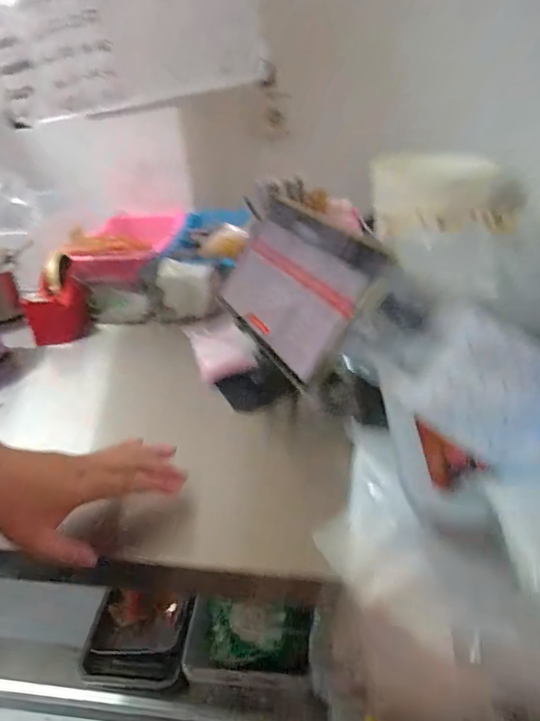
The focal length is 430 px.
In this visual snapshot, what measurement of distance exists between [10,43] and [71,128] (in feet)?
0.590

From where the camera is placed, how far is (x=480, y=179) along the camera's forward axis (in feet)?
2.470

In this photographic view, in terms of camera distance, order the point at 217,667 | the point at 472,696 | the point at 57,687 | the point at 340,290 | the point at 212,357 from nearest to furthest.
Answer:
the point at 472,696 → the point at 340,290 → the point at 212,357 → the point at 217,667 → the point at 57,687

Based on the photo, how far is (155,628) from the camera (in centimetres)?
86.8

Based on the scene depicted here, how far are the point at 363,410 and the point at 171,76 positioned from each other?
111.7 centimetres

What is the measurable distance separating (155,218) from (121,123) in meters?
0.212

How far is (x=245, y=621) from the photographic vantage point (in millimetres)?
767

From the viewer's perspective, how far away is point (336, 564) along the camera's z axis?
0.381 m

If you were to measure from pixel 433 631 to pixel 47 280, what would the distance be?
727 millimetres

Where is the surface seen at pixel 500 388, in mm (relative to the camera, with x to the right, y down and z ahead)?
(187, 23, 350)

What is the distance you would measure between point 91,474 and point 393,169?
79.8cm

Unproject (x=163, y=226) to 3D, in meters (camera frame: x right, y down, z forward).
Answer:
(-0.266, -0.334, 1.071)

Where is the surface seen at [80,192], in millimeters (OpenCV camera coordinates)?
(-496, -439, 1123)

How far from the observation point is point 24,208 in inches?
35.69

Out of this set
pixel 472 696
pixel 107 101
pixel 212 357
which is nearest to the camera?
pixel 472 696

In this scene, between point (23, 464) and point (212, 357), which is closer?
point (23, 464)

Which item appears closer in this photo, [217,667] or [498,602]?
[498,602]

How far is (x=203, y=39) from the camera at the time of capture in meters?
0.981

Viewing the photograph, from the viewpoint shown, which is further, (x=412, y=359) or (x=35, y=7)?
(x=35, y=7)

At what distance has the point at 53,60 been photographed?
901 mm

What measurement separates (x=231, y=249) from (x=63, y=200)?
2.118 feet

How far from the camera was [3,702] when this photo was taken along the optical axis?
966 millimetres

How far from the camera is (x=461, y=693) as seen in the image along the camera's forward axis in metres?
0.339
